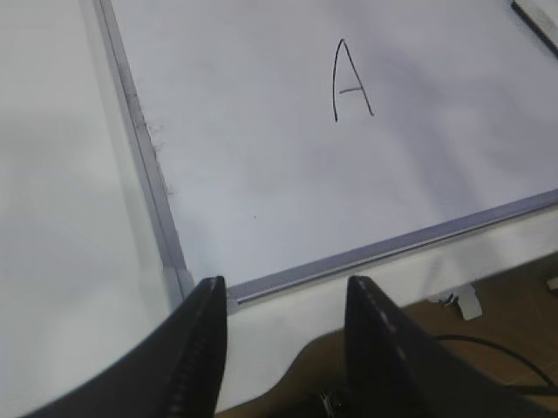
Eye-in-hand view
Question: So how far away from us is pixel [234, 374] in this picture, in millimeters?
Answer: ~317 mm.

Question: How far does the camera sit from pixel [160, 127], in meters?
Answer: ~0.399 m.

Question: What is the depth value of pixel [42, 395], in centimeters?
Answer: ~29.1 cm.

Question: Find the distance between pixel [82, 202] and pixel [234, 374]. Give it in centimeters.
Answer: ~18.5 cm.

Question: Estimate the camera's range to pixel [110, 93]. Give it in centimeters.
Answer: ~41.1 cm.

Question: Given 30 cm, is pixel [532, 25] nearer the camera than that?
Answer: No.

